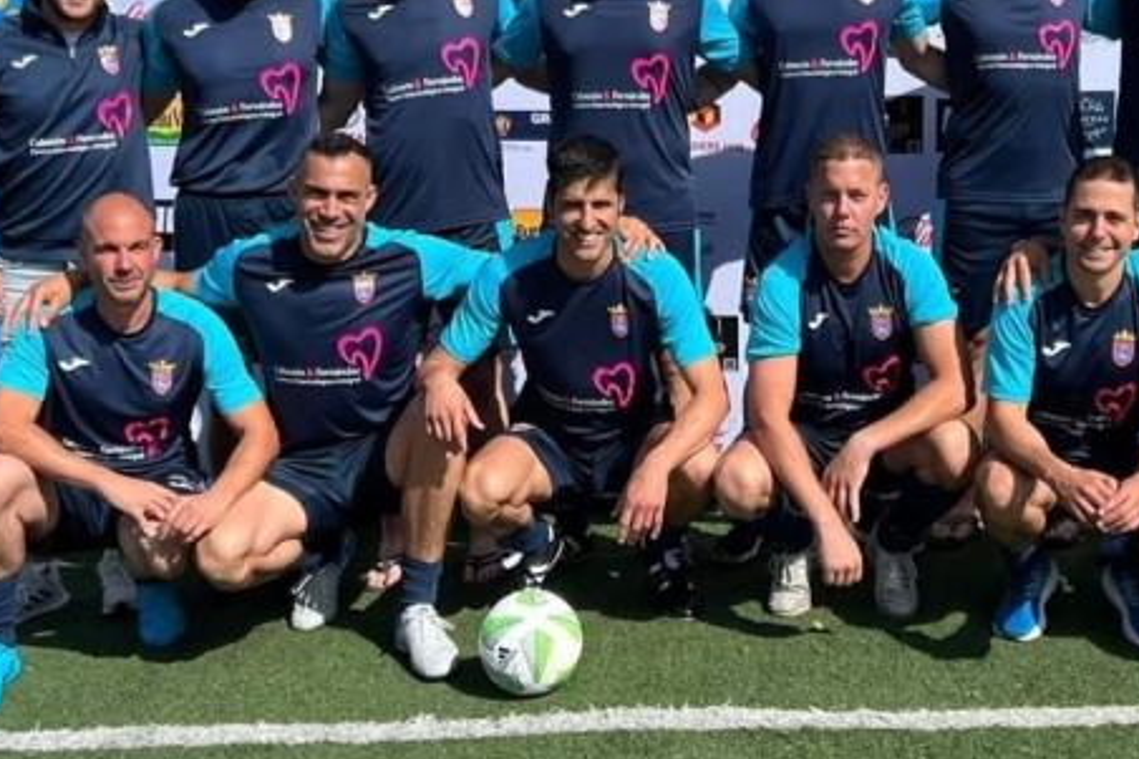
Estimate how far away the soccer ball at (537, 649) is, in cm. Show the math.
Edges: (530, 587), (530, 697)
Real span ≈ 26.0 cm
Apparent span = 697 − 587 = 110 px
Focal length ≈ 1390 px
Depth = focal length × real span / apparent span = 1390 × 26.0 / 110 = 328.5 cm
